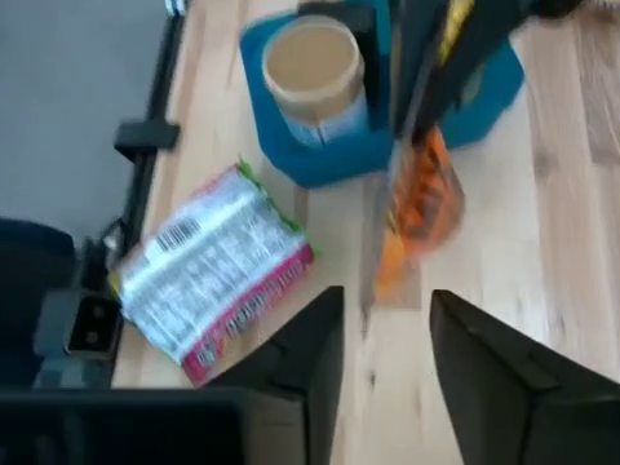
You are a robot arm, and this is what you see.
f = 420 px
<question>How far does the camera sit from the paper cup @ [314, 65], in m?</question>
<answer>0.247</answer>
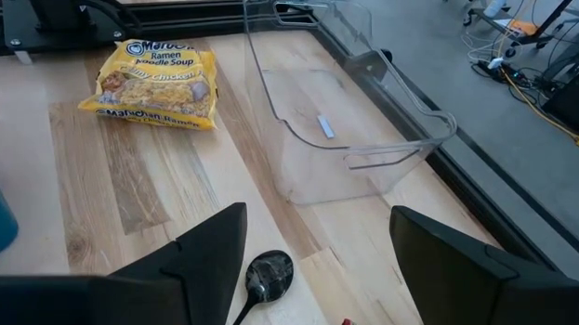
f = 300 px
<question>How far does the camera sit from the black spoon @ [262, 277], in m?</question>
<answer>0.258</answer>
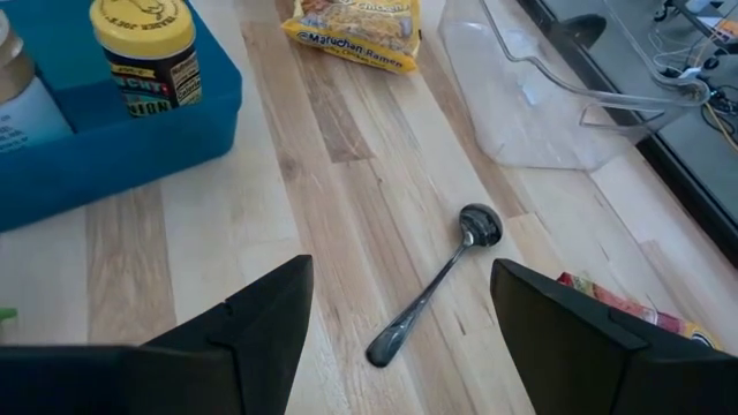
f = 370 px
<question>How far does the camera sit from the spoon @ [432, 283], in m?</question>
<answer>0.277</answer>
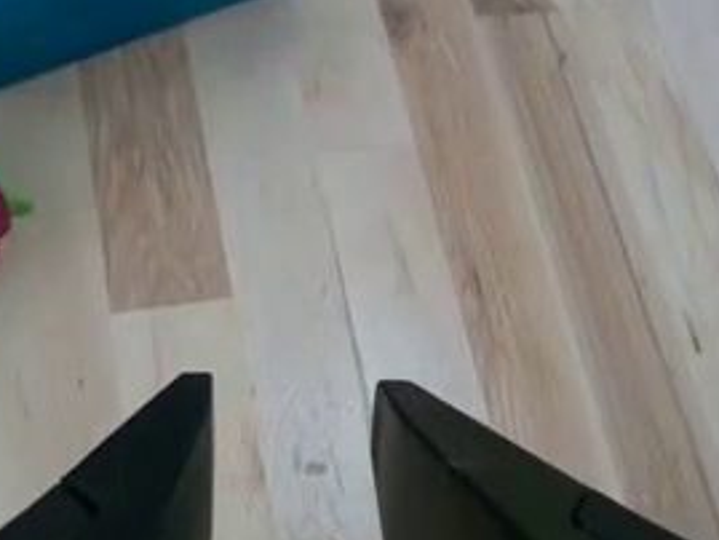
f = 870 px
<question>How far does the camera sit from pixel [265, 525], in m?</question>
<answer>0.300</answer>
